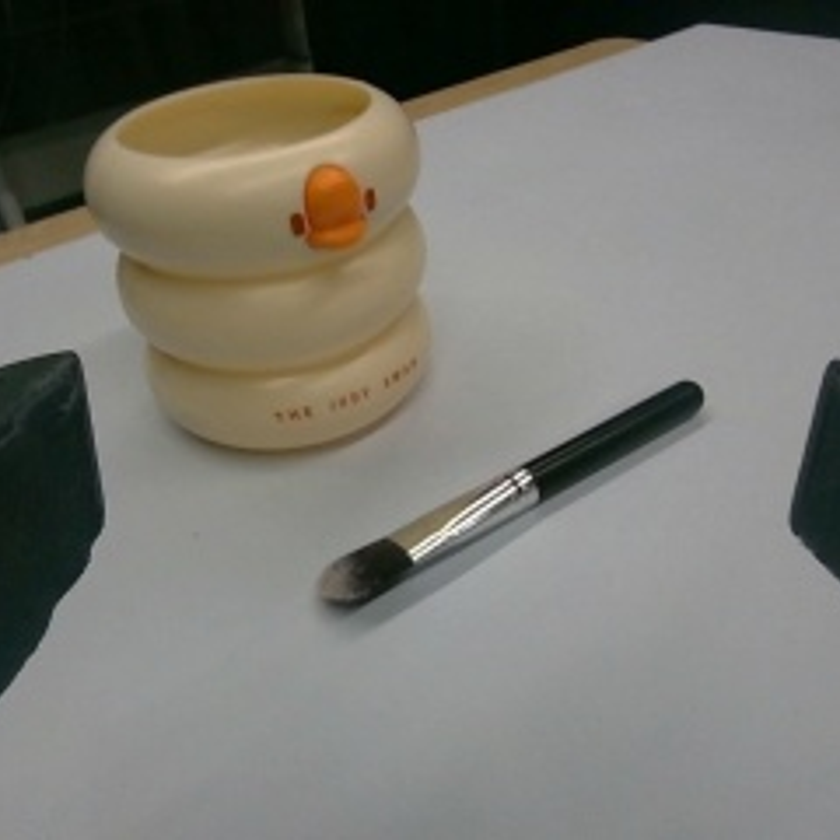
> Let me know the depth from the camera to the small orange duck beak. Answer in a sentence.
The camera depth at the small orange duck beak is 20.5 cm.
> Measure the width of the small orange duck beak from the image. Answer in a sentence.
The physical width of the small orange duck beak comes out to 1.7 cm.
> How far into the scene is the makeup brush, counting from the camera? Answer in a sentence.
In this image, the depth of the makeup brush is roughly 21.7 cm.
